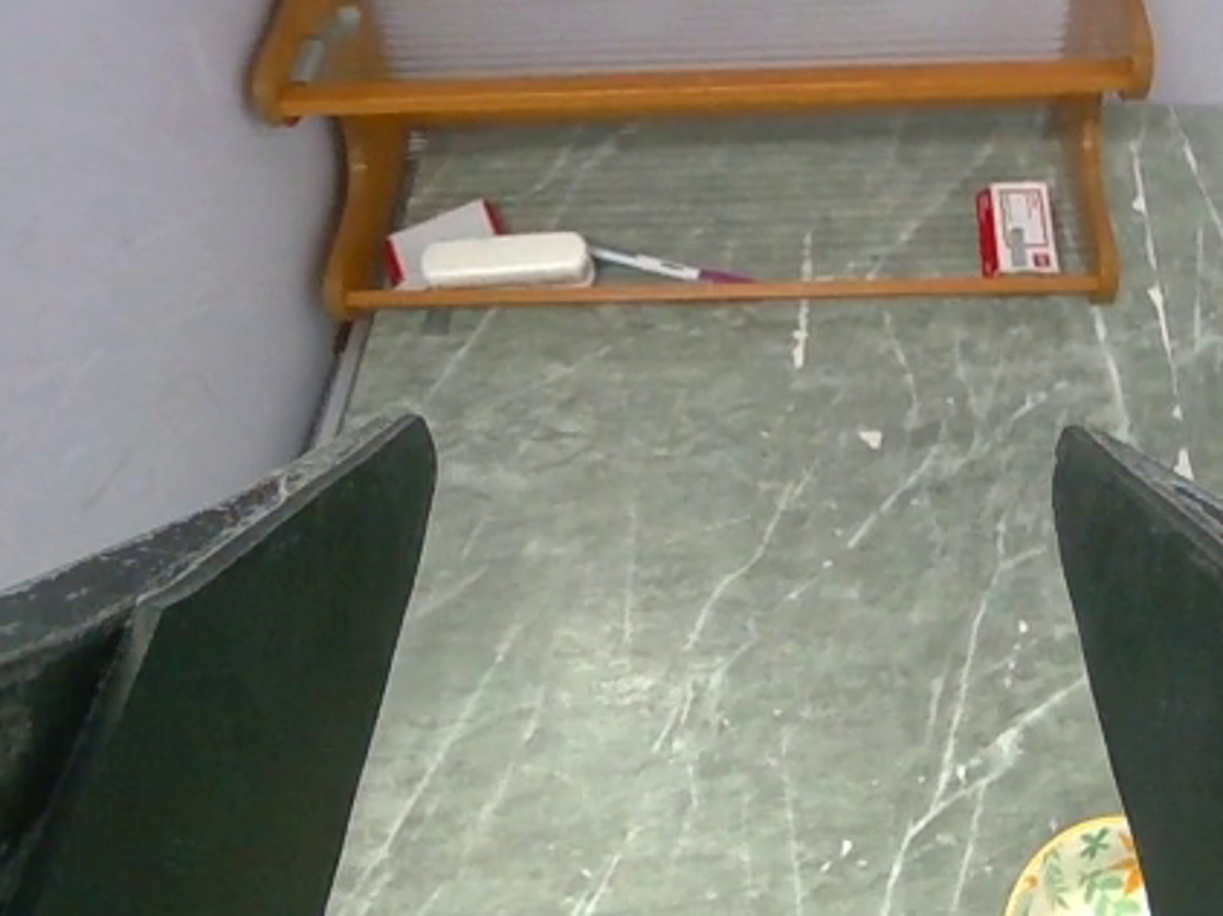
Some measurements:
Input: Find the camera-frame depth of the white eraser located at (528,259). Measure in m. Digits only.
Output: 0.713
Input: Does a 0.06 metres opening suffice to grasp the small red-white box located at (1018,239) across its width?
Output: yes
